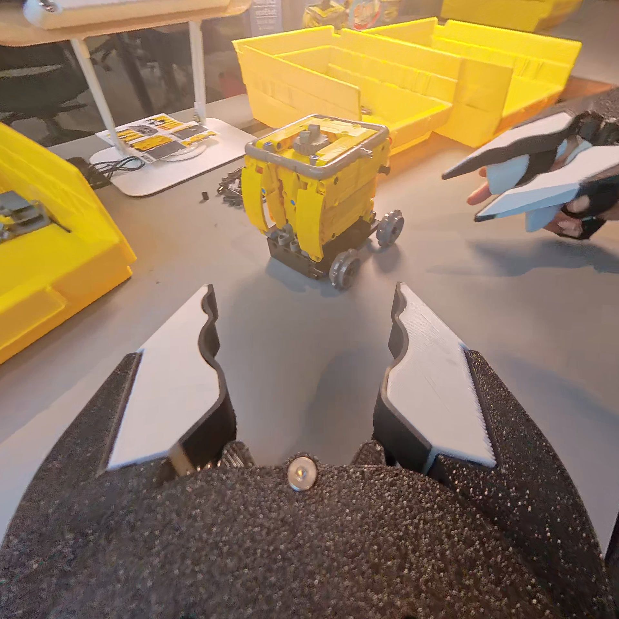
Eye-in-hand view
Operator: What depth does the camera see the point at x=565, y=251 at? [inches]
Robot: 11.3 inches
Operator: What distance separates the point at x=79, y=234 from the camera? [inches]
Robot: 11.2 inches
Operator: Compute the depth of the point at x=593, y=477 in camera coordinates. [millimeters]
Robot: 167 millimeters
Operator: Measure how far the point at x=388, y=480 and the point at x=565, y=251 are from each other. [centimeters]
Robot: 37.0 centimeters
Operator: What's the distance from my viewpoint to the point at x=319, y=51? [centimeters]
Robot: 49.3 centimeters
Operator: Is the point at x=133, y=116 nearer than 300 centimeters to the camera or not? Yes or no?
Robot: Yes
